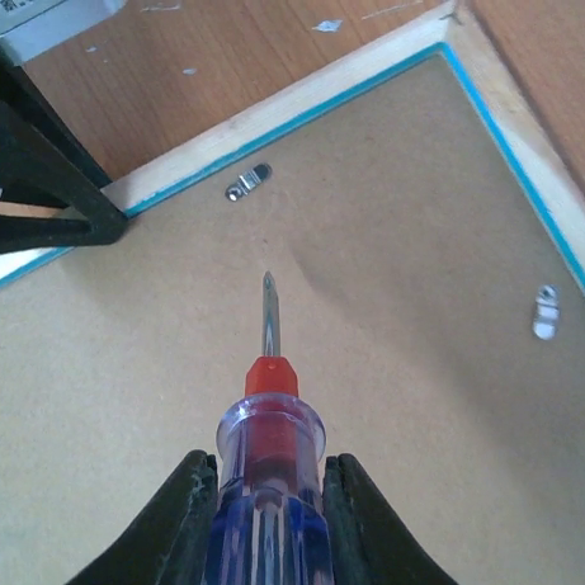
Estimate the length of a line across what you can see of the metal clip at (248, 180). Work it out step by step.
Physical size ≈ 2.4 cm
Endpoints: (227, 198), (268, 165)
Size in the image = sqrt((268 - 227)^2 + (198 - 165)^2) = 53 px
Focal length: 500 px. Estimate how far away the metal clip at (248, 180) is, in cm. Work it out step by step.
Depth = focal length * physical size / size in the image = 500 * 2.4 / 53 = 22.6 cm
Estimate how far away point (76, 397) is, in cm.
23.1
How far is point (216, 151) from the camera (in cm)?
22.7
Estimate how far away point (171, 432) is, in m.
0.23
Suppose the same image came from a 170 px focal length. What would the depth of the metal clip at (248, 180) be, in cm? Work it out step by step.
Depth = focal length * physical size / size in the image = 170 * 2.4 / 53 = 7.7 cm
